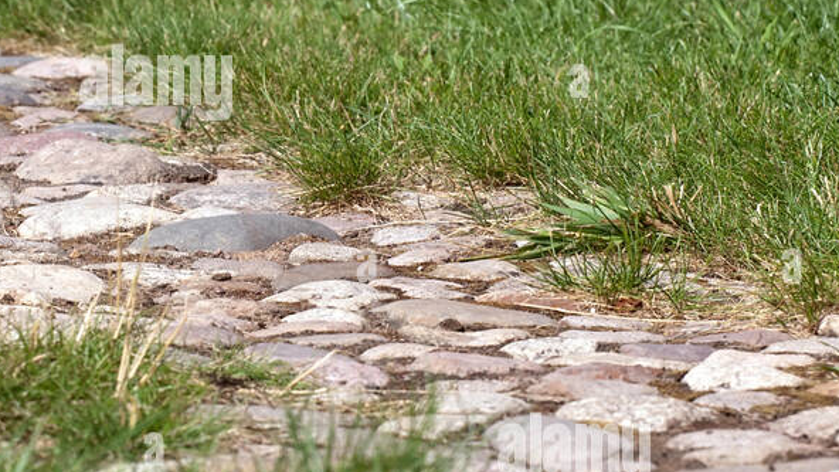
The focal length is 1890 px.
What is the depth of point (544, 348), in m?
2.773
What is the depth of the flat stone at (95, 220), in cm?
345.7
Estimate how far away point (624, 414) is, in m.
2.473
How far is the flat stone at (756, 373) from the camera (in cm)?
262.9
